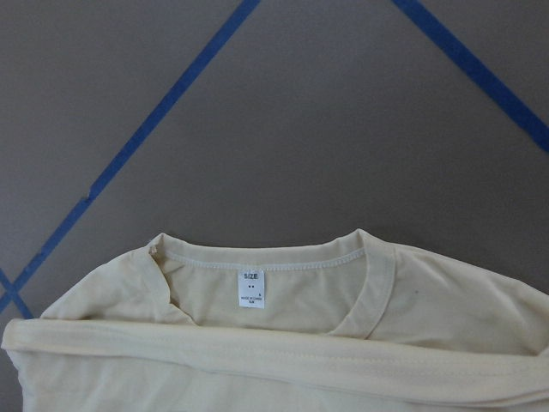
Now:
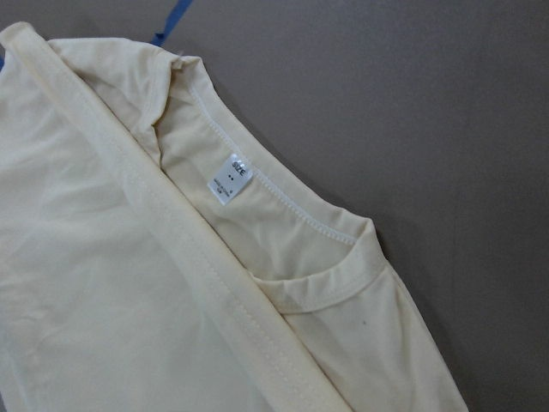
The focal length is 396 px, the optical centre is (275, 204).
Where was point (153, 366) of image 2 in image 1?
out of view
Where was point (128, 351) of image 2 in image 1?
out of view
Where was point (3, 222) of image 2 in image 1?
out of view
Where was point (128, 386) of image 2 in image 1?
out of view
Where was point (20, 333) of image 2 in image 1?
out of view
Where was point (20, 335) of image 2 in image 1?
out of view
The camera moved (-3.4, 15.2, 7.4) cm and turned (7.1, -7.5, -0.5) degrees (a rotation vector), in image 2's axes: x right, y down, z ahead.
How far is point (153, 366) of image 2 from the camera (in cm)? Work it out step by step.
Same point in image 1: out of view, so can't triangulate
Estimated depth ≈ 24.7 cm
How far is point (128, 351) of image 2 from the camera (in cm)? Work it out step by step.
Same point in image 1: out of view, so can't triangulate
Estimated depth ≈ 25.9 cm
